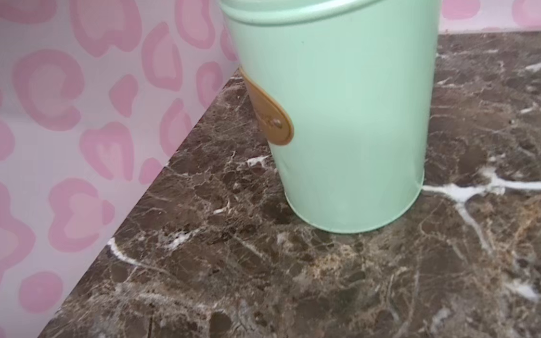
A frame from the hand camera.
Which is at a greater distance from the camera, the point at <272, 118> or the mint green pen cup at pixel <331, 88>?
The point at <272, 118>.

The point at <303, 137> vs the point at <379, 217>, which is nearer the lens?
The point at <303, 137>.

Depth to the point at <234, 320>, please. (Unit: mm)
~200 mm.

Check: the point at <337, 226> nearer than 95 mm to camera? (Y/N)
N.

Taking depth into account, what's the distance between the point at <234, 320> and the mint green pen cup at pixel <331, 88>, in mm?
~144 mm.

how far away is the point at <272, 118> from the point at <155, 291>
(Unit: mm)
~150 mm.

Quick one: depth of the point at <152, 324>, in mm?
~217 mm.

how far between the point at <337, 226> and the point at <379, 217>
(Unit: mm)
~29 mm.

